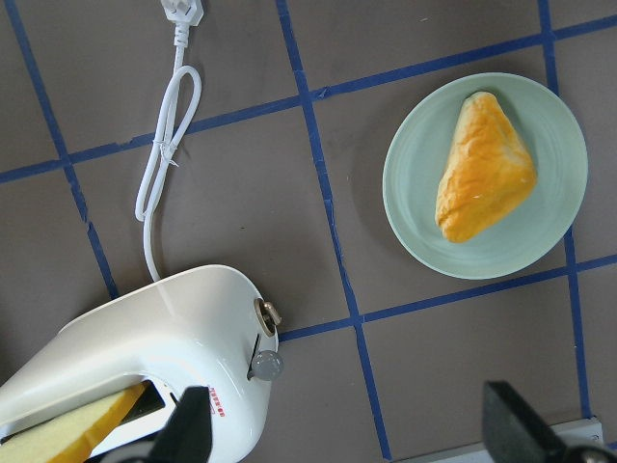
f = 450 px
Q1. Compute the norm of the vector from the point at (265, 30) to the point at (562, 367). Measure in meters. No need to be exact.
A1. My estimate is 0.49 m.

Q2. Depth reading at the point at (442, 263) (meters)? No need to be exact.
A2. The depth is 0.46 m.

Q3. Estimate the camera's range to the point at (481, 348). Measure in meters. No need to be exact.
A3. Depth: 0.50 m.

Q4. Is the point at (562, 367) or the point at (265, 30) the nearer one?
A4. The point at (265, 30), it seems.

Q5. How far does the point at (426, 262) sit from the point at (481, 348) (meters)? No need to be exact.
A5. It comes to 0.14 m.

